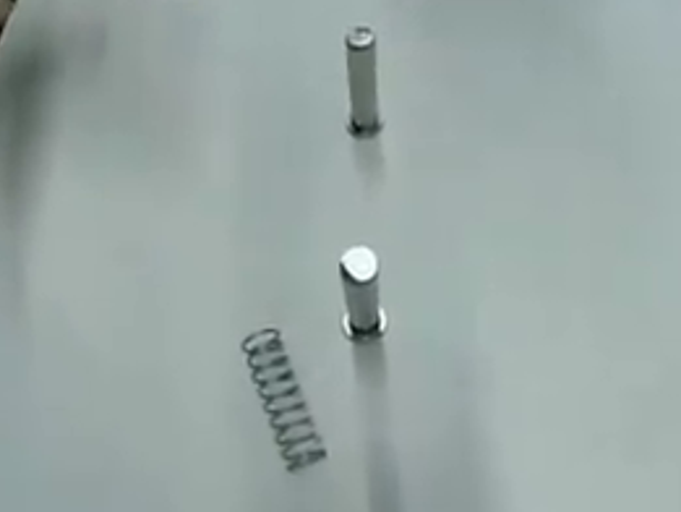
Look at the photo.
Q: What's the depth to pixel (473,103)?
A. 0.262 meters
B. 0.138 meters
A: A
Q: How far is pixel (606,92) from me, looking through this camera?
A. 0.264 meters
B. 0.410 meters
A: A
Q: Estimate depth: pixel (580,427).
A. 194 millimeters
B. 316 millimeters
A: A
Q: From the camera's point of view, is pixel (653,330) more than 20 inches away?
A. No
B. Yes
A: A
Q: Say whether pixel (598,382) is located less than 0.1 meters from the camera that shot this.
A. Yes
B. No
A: B
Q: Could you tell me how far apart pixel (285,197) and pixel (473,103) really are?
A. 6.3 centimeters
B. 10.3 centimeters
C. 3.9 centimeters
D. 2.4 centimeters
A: B
